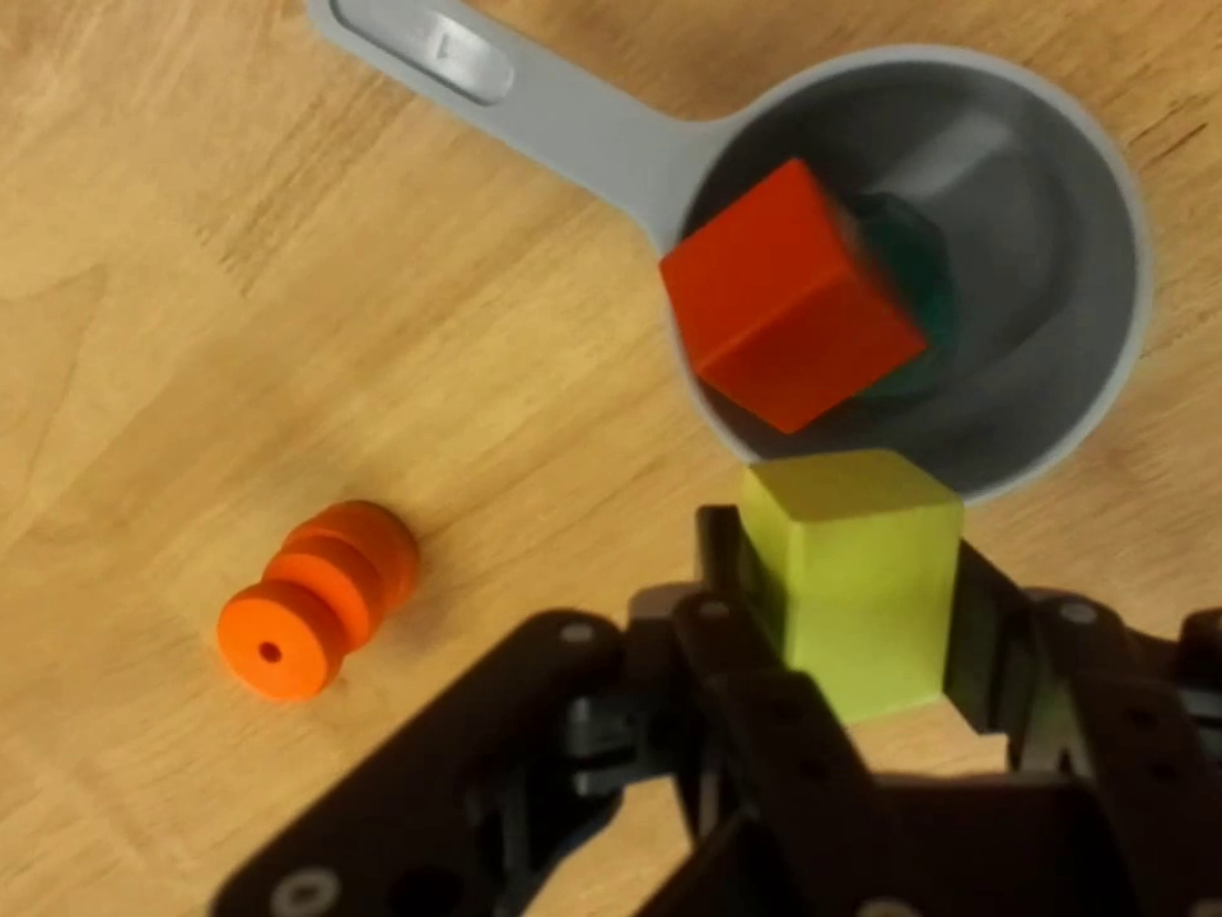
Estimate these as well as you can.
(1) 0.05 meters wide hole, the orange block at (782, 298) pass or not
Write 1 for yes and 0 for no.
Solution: 1
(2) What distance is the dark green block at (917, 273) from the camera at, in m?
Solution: The depth is 0.199 meters.
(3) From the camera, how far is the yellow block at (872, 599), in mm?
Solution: Close to 142 millimeters.
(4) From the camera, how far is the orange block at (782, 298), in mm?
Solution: Roughly 155 millimeters.
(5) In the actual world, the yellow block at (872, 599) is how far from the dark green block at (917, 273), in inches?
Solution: Estimated: 3.4 inches.
